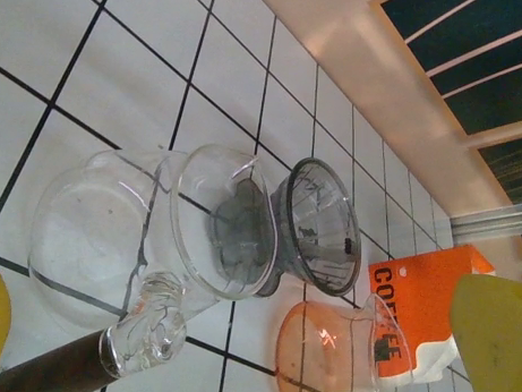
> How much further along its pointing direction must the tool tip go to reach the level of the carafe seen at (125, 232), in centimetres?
17.1 centimeters
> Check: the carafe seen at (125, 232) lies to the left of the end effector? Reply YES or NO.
YES
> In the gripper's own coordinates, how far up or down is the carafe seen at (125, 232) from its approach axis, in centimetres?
12.3 centimeters down
